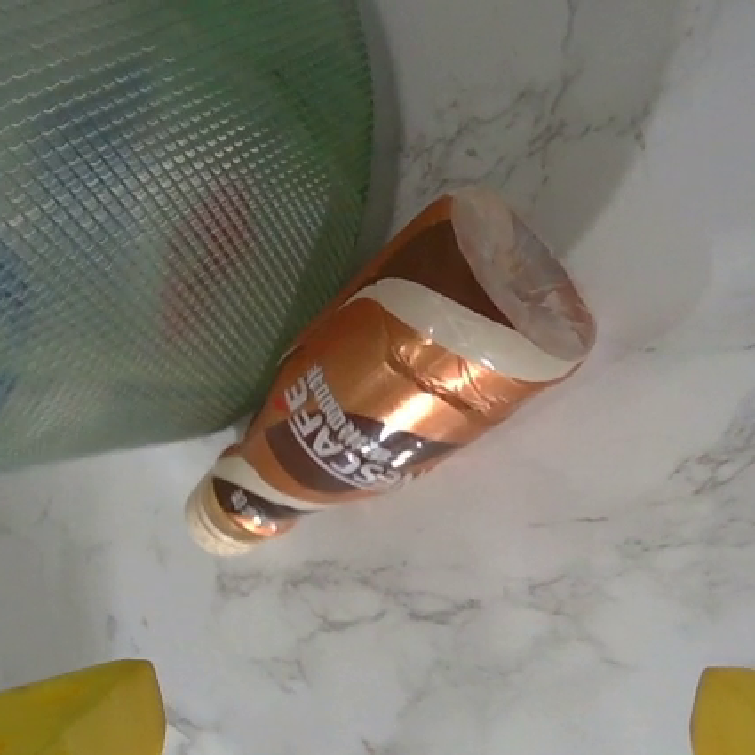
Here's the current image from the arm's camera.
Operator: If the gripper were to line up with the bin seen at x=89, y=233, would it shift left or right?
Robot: Should be left.
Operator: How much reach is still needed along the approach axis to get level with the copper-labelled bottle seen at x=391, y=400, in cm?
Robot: Around 9.7cm forward.
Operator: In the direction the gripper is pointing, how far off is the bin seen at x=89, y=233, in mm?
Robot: 80mm along the approach axis.
